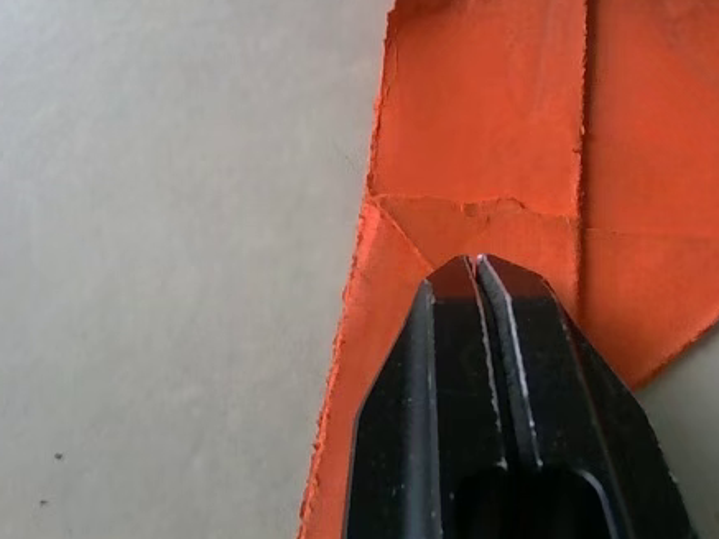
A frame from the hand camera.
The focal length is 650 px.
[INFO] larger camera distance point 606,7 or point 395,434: point 606,7
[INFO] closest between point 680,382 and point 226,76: point 680,382
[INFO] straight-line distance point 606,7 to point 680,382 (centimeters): 7.1
